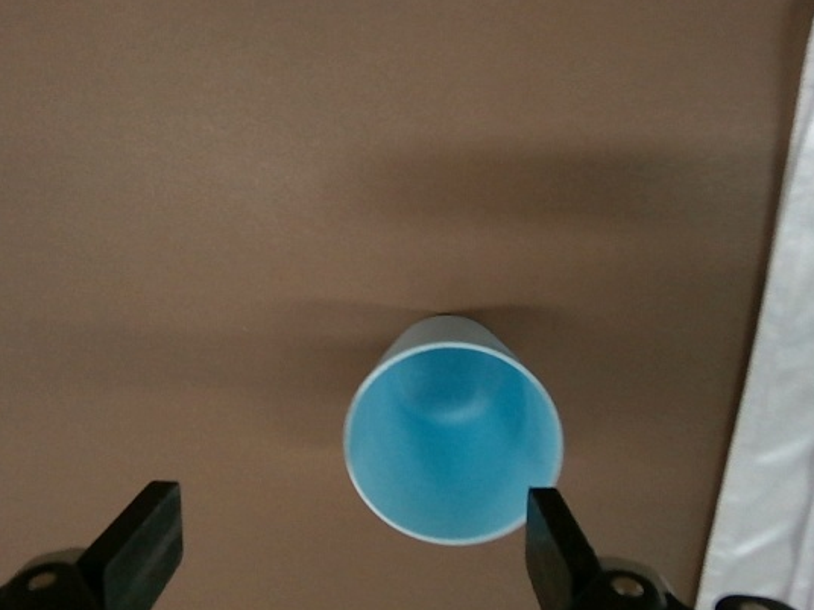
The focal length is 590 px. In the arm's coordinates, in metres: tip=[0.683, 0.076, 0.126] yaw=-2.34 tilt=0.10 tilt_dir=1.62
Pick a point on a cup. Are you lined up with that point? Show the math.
Cup: pixel (454, 431)
Where the gripper would land: (388, 380)
Gap right in the image ≈ 0.031 m
Gap up in the image ≈ -0.025 m
Image right, in the arm's axes = (cos(yaw), sin(yaw)) = (cos(-2.34), sin(-2.34)) = (-0.696, -0.718)
Image up, in the arm's axes = (-sin(yaw), cos(yaw)) = (0.718, -0.696)
Move = gap right * image right + gap up * image up = 0.031 * (-0.696, -0.718) + (-0.025) * (0.718, -0.696) = (-0.040, -0.005) m
Goal = tip + move = (0.683, 0.076) + (-0.040, -0.005) = (0.643, 0.071) m
Length of the move = sqrt((-0.040)^2 + (-0.005)^2) = 0.040 m
Lined up (within 0.02 m)? 0.040 >= 0.02, so no
